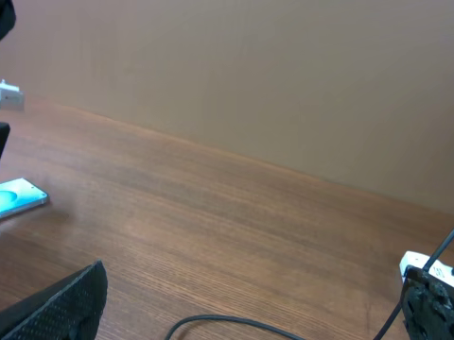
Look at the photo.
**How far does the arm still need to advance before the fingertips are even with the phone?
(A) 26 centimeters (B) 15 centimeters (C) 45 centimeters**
A

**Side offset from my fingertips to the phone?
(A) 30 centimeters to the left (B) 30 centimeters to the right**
A

